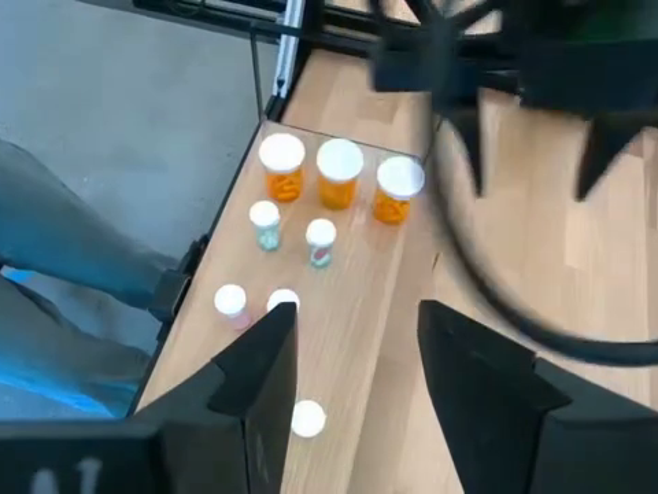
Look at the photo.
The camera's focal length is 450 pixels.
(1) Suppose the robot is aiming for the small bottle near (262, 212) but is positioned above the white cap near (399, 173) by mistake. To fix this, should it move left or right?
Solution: left
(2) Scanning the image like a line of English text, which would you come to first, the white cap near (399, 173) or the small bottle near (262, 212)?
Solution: the small bottle
